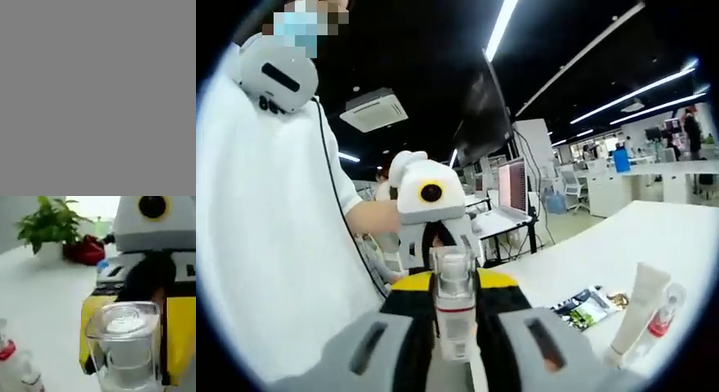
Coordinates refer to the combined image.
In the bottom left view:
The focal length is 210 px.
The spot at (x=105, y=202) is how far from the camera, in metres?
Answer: 2.239
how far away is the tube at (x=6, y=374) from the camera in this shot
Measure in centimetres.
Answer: 27.6
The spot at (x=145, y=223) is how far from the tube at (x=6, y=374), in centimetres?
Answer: 27.6
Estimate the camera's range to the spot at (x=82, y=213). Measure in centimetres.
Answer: 235.2
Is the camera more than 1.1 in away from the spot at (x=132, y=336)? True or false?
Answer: true
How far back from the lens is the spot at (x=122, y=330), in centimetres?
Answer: 7.3
